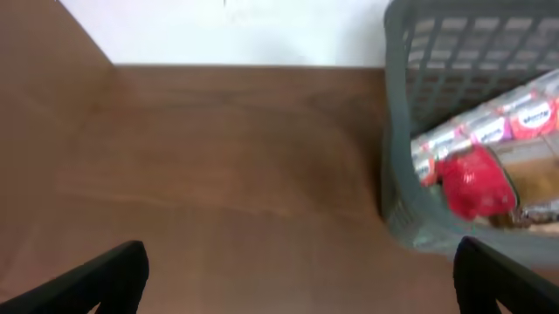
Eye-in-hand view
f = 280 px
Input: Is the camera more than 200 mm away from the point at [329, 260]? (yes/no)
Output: yes
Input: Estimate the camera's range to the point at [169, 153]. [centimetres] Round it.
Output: 59 cm
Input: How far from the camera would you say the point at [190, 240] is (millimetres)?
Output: 503 mm
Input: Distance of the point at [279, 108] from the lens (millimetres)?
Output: 616 mm
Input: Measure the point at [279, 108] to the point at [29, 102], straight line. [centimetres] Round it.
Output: 50 cm
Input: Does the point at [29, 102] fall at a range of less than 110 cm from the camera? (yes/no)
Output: yes
